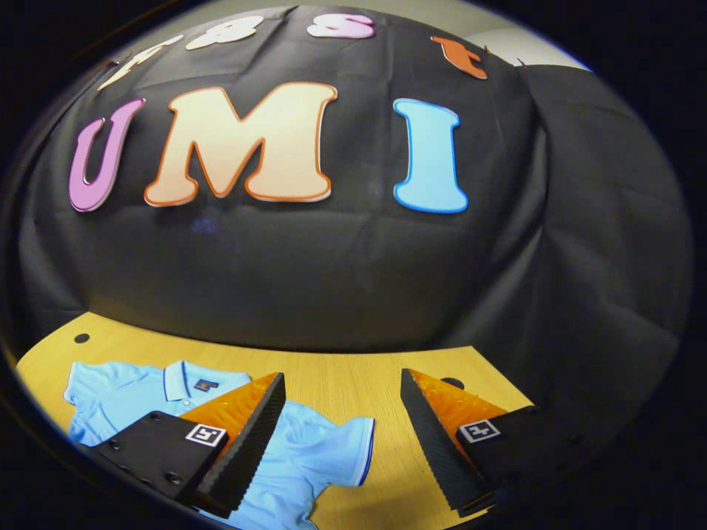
> How far are the surface at (479, 112) and the surface at (295, 274) from each other? Give it in cm.
67.0 cm
> What's the distance to the surface at (479, 112) from the camera position? Give it in cm.
43.7 cm
> Guess how far the surface at (295, 274) is from the lens. Give it in cm.
41.3 cm
> Ranking the surface at (444, 152) and the surface at (254, 433) by distance from the camera, which comes out farther?
the surface at (444, 152)
> Looking at this photo, what's the depth of the surface at (367, 436)? Give it in cm.
24.7 cm
> If I'm looking through this camera, how far away is the surface at (462, 324)? Give it in cm.
55.4 cm
